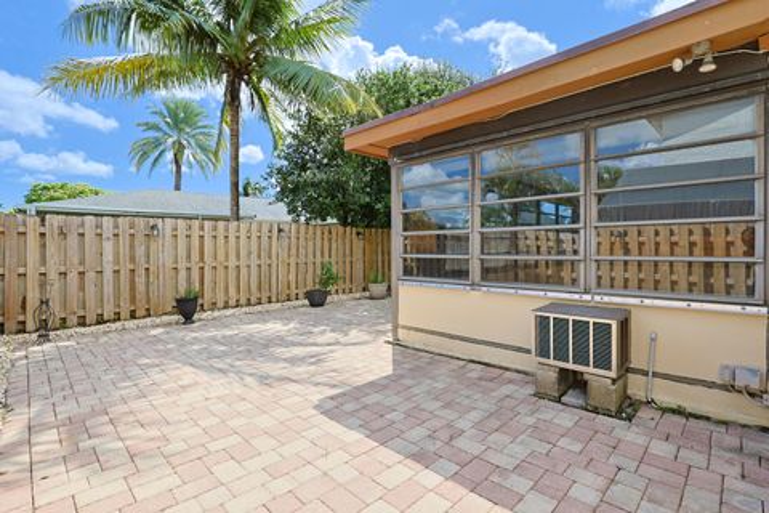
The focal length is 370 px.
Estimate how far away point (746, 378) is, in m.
2.760
